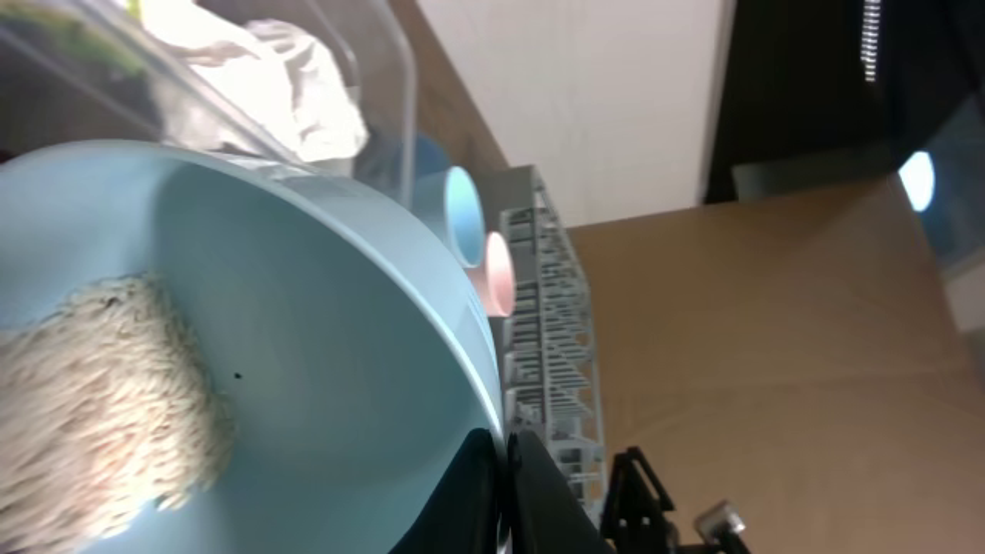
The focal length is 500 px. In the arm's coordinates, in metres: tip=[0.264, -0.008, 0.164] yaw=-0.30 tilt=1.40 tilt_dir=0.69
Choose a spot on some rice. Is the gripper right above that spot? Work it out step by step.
Rice: pixel (114, 416)
Where the gripper would land: (100, 471)
Error right in the picture ~ -0.003 m
Error up in the picture ~ 0.013 m
Picture right, in the arm's axes = (cos(yaw), sin(yaw)) = (cos(-0.30), sin(-0.30)) = (0.955, -0.296)
Picture up, in the arm's axes = (-sin(yaw), cos(yaw)) = (0.296, 0.955)
Move = error right * picture right + error up * picture up = -0.003 * (0.955, -0.296) + 0.013 * (0.296, 0.955) = (0.001, 0.013) m
Goal = tip + move = (0.264, -0.008) + (0.001, 0.013) = (0.265, 0.005) m
Length of the move = sqrt(0.001**2 + 0.013**2) = 0.013 m
Lined up (within 0.02 m)? 0.013 < 0.02, so yes
